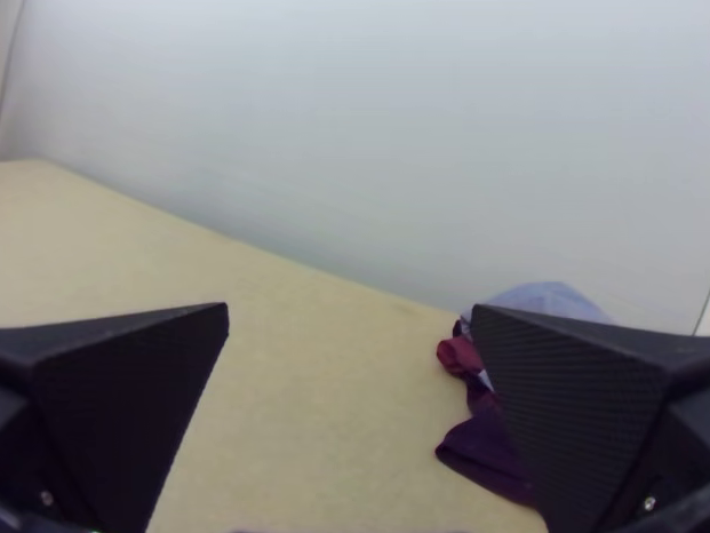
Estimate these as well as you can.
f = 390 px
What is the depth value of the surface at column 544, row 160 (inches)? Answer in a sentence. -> The surface at column 544, row 160 sits about 21.4 inches away.
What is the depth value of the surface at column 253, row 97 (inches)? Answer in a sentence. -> The surface at column 253, row 97 sits about 23.6 inches away.
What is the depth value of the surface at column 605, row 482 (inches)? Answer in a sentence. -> The surface at column 605, row 482 sits about 2.0 inches away.
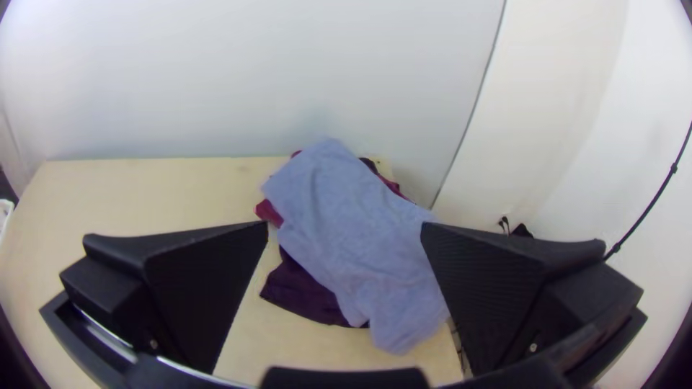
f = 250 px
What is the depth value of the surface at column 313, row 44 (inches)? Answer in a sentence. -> The surface at column 313, row 44 sits about 17.8 inches away.
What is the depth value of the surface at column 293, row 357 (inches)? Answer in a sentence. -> The surface at column 293, row 357 sits about 9.1 inches away.
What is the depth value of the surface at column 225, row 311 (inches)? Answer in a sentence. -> The surface at column 225, row 311 sits about 2.6 inches away.
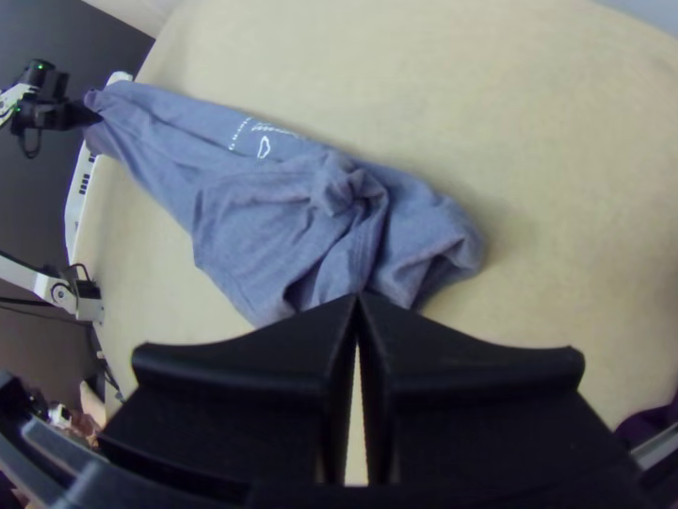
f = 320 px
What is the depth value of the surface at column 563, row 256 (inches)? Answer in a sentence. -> The surface at column 563, row 256 sits about 6.3 inches away.
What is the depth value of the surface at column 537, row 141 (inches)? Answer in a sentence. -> The surface at column 537, row 141 sits about 6.7 inches away.
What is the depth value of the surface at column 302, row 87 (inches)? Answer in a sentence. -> The surface at column 302, row 87 sits about 10.8 inches away.
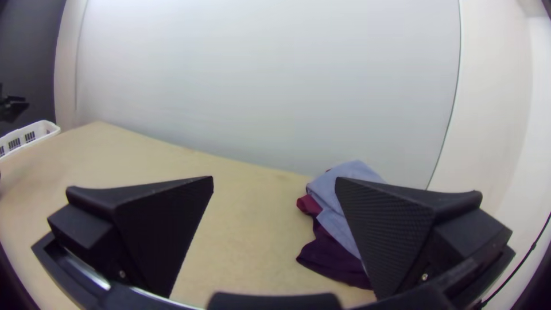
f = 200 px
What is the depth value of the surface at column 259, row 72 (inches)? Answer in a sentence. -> The surface at column 259, row 72 sits about 22.4 inches away.
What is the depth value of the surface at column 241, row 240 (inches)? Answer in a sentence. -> The surface at column 241, row 240 sits about 11.7 inches away.
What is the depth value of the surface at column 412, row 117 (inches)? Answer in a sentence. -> The surface at column 412, row 117 sits about 21.6 inches away.
